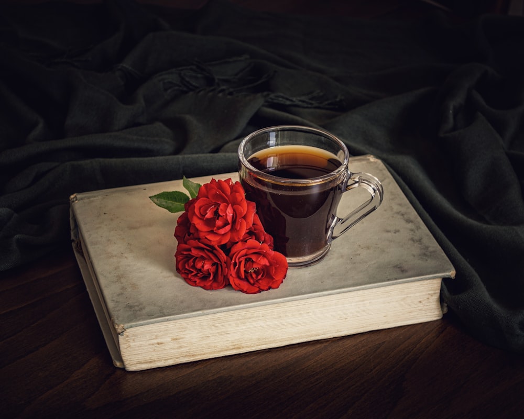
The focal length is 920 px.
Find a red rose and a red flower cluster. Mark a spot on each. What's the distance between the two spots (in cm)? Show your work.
Red rose: at (221, 212), depth ≈ 65.6 cm
Red flower cluster: at (226, 242), depth ≈ 66.4 cm
Offset in the image plane ≈ 2.2 cm
Depth offset = 66.4 - 65.6 = 0.8 cm
Straight-line distance = √(offset in the image plane² + depth offset²) = √(2.2² + 0.8²) = 2.3 cm
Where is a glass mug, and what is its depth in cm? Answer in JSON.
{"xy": [302, 188], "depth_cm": 66.4}
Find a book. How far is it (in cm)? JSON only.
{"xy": [232, 318], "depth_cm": 67.8}
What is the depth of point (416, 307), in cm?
71.7
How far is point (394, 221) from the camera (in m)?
0.760
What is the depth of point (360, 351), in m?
0.700
